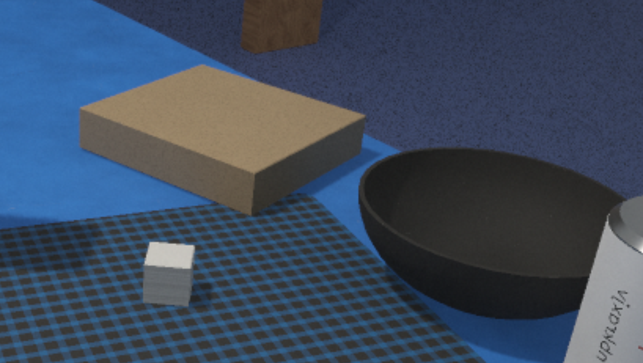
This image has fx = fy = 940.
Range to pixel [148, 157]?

67.6 cm

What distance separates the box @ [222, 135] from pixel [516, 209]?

20.8 cm

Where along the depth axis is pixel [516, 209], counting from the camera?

64.5 cm

